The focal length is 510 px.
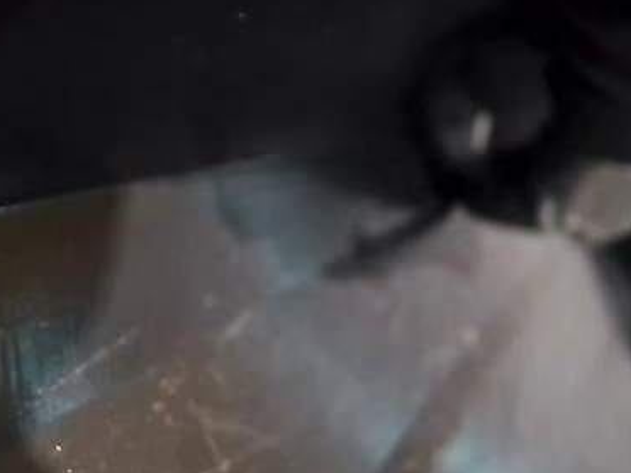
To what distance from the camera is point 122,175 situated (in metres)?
0.062

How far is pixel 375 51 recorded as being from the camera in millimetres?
66

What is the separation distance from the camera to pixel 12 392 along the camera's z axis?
0.089 m

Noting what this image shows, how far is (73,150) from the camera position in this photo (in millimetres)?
53

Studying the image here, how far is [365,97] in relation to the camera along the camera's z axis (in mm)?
76

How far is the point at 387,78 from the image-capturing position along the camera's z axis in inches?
2.87

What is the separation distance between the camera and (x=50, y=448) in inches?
3.54
